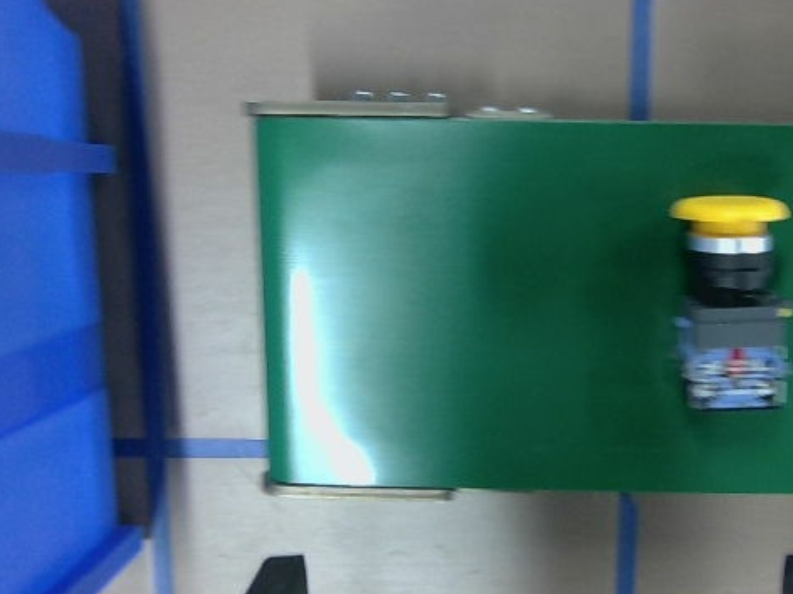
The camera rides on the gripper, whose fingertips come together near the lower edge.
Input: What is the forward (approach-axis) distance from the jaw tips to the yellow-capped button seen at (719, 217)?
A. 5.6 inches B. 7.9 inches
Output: A
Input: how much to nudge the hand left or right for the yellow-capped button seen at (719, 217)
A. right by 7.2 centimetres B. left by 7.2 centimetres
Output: A
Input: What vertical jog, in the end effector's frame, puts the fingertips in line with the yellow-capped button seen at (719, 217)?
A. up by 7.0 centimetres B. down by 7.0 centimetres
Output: A
